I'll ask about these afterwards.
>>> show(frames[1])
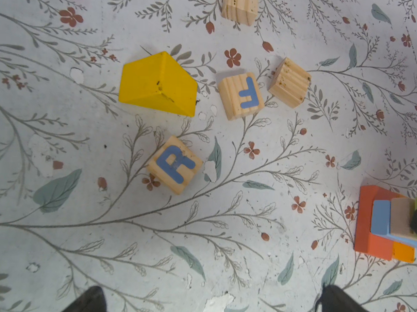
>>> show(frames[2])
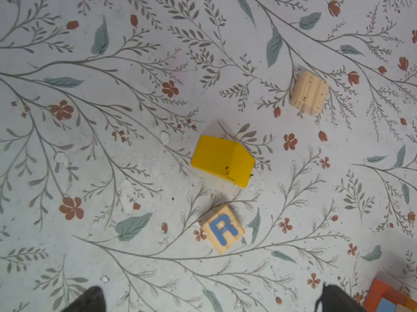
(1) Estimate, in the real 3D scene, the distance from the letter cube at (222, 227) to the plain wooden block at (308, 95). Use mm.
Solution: 146 mm
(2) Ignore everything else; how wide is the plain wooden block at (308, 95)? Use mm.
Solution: 35 mm
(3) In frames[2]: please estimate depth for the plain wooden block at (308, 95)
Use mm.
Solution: 226 mm
